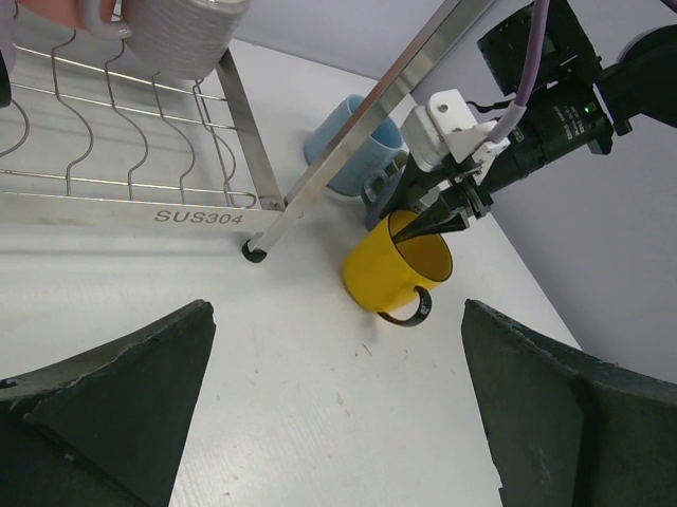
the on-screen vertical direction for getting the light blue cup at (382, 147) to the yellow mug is down
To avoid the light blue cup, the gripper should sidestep left.
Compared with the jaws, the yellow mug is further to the right in the image.
